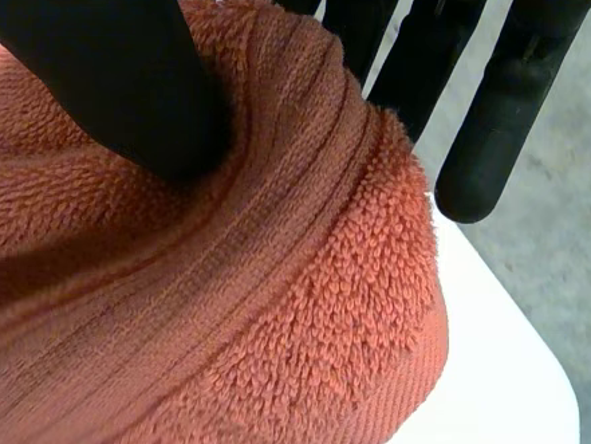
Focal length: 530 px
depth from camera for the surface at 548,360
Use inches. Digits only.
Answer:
22.6
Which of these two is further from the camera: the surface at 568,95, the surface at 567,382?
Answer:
surface at 567,382
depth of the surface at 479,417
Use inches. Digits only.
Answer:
16.0
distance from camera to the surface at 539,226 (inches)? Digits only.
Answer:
22.1
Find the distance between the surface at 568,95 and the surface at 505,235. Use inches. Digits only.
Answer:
6.3
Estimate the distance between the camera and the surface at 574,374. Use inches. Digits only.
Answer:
23.6
